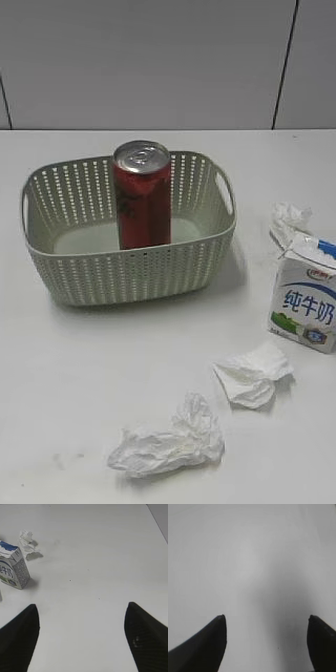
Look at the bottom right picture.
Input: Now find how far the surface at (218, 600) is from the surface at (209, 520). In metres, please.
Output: 0.148m.
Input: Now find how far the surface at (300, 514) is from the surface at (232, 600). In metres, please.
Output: 0.204m.
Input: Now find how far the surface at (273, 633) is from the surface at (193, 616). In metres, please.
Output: 0.153m.
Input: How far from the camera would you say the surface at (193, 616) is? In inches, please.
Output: 13.0in.
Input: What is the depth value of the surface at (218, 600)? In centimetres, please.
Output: 32.7cm.
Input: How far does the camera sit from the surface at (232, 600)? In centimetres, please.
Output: 32.6cm.
